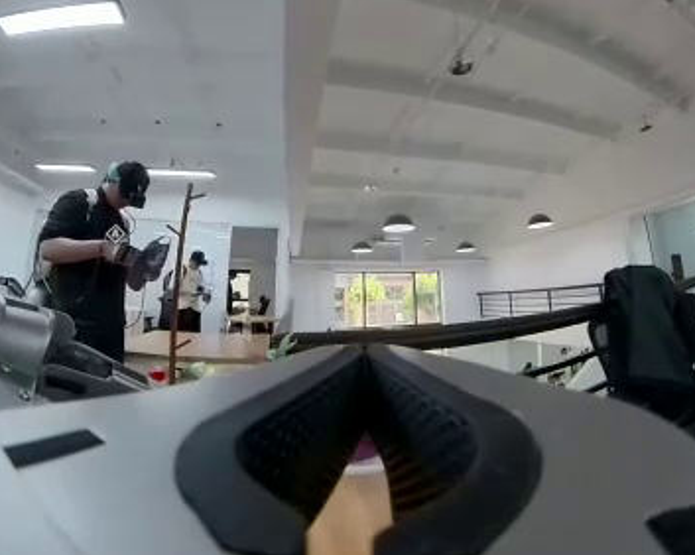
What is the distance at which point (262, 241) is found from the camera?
208.35 inches

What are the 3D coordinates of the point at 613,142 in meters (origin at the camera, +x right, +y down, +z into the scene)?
(4.600, -2.052, 3.659)

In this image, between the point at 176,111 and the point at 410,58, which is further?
the point at 176,111

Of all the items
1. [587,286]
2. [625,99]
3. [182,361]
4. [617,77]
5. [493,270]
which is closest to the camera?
[182,361]

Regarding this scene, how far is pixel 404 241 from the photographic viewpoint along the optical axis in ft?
20.001

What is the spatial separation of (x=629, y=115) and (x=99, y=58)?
7.098m

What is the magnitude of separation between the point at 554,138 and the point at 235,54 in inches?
186.61

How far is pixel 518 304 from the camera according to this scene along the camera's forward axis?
18.292 ft

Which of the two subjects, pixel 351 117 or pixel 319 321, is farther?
pixel 319 321

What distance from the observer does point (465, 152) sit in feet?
13.817

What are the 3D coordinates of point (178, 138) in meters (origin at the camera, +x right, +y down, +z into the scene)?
(-2.704, -2.036, 3.986)

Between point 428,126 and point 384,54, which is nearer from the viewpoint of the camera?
point 384,54

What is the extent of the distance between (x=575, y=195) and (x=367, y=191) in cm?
395.6

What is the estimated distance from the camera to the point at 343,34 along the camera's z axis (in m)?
2.210

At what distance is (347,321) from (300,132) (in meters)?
4.278

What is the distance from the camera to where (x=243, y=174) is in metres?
4.947

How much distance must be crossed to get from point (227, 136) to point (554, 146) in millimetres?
5337

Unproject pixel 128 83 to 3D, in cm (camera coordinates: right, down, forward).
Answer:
(-275.9, -218.9, 269.2)

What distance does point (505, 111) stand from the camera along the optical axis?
3.097 meters

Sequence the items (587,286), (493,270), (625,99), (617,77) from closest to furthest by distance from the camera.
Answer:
(617,77), (625,99), (587,286), (493,270)

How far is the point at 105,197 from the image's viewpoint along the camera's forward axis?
1.171 m

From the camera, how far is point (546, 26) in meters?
1.765

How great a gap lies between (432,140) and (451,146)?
38.8 cm
